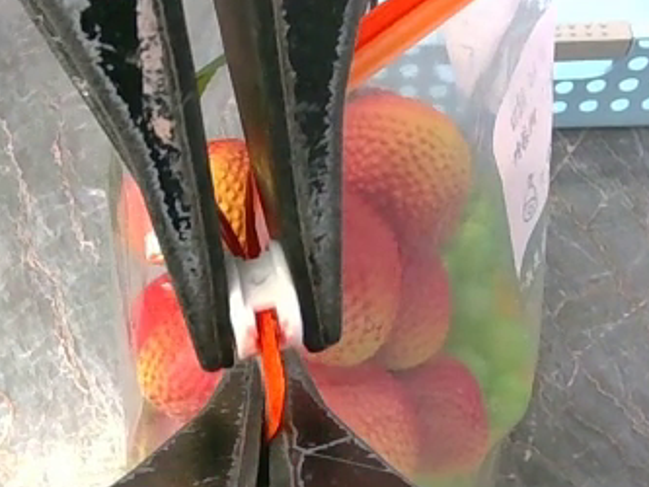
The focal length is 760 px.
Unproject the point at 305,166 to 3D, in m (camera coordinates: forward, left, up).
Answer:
(0.091, 0.002, 0.009)

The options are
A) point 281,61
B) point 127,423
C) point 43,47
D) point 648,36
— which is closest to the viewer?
point 281,61

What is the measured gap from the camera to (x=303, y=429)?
0.10 metres

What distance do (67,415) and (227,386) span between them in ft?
0.84

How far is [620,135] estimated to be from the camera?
39.8 centimetres

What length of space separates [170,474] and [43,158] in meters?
0.38

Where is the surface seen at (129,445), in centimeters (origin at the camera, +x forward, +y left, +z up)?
(33.6, 8.8, -9.1)

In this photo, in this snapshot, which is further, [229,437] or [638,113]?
[638,113]

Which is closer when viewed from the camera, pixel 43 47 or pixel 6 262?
pixel 6 262

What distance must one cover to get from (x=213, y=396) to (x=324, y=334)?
22 millimetres

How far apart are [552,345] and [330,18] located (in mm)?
291

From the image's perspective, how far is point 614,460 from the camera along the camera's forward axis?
31.9 cm

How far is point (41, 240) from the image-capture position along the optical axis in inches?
15.57

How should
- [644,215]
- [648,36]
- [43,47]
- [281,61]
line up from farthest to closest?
[43,47] > [644,215] > [648,36] > [281,61]

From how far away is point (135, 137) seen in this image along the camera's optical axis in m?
0.08

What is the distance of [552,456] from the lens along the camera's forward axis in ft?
1.06

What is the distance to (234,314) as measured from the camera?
0.330 ft

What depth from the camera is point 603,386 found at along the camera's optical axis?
0.34 metres

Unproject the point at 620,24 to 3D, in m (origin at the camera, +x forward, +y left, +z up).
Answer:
(0.325, -0.122, 0.090)

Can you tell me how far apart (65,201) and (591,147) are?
0.911 ft

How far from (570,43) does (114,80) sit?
11.19 inches

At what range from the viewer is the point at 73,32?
7.4cm

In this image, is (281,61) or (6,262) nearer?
(281,61)
